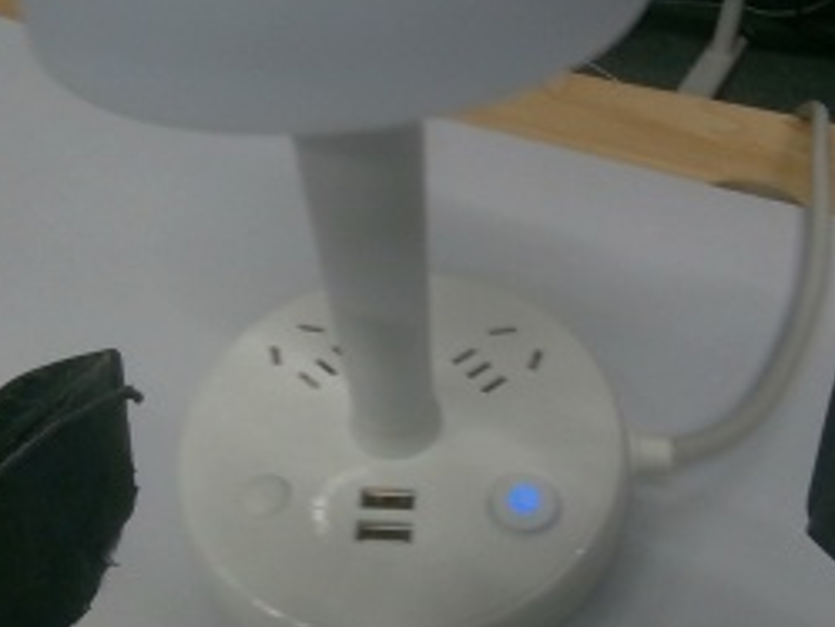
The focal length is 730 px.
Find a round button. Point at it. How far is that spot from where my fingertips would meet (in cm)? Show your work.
Where the fingertips would meet: pixel (452, 384), depth ≈ 11.2 cm
Round button: pixel (521, 497), depth ≈ 17.1 cm
Ahead = object depth − fingertip depth = 17.1 − 11.2 = 5.9 cm
Right of the fingertips ≈ 2.1 cm
Down from the fingertips ≈ 3.0 cm
Straight-line distance = √(ahead² + right² + down²) = √(5.9² + 2.1² + 3.0²) = 6.9 cm
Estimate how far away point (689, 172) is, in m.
0.332
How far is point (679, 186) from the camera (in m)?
0.293
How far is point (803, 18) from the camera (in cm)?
169.1
